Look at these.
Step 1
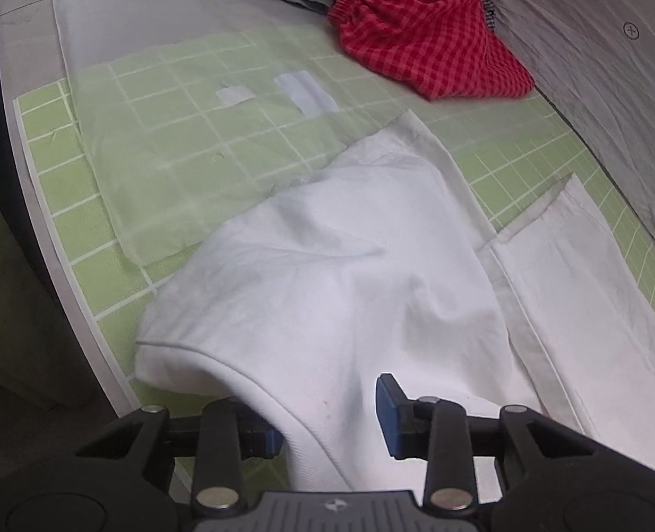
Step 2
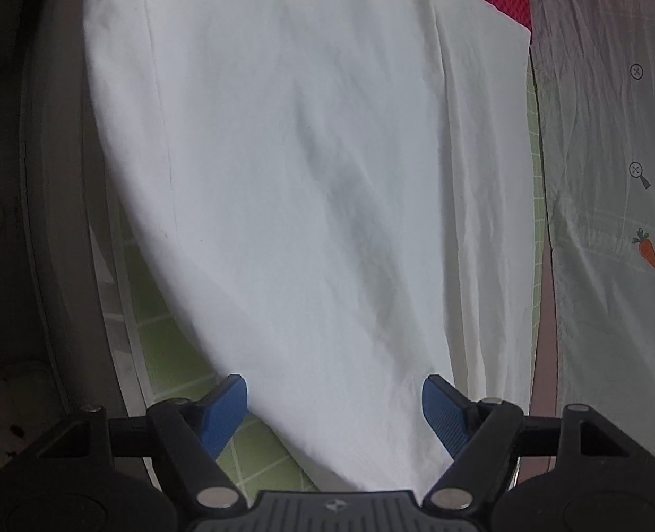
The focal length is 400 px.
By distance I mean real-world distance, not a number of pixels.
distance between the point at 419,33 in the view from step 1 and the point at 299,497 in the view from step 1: 46.3 cm
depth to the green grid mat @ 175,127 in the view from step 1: 26.6 cm
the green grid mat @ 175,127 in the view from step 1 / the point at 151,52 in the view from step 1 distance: 10.7 cm
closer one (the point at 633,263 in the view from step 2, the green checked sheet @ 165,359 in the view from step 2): the green checked sheet @ 165,359 in the view from step 2
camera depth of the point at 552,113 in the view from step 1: 54.2 cm
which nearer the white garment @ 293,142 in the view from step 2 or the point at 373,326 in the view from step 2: the white garment @ 293,142 in the view from step 2
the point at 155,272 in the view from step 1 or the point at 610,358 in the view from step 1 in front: the point at 155,272 in the view from step 1
